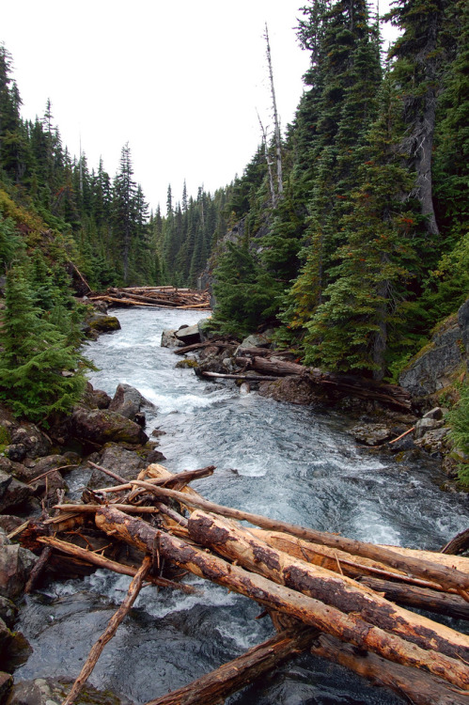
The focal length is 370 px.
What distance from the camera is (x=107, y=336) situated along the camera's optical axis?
26562 millimetres

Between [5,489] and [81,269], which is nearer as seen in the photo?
[5,489]

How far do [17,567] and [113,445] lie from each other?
4.93 meters

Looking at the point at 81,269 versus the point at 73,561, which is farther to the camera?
the point at 81,269

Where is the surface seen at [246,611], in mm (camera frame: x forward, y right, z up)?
(5500, 180, -3810)

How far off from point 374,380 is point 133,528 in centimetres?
1118

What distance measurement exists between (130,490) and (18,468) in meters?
2.97

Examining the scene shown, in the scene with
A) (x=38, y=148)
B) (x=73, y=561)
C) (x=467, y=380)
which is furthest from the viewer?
(x=38, y=148)

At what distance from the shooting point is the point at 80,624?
201 inches

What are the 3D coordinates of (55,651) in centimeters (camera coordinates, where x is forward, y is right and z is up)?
(468, -224, -375)

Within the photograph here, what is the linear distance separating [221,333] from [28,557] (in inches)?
727

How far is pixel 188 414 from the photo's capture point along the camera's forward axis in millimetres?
14422

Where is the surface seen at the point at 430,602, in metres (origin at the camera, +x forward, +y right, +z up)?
(4.12, 2.17, -2.75)

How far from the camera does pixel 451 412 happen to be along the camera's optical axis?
891 cm

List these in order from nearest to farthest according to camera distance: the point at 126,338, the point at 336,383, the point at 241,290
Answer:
the point at 336,383 < the point at 241,290 < the point at 126,338

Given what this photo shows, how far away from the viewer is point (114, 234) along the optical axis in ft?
179

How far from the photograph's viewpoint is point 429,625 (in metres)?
3.57

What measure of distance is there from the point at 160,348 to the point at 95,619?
66.1 ft

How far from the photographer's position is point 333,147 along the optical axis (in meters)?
22.8

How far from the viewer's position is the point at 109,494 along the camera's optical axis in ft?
23.5

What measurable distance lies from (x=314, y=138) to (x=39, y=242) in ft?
78.4

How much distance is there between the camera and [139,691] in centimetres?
430

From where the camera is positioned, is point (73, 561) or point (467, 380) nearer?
point (73, 561)
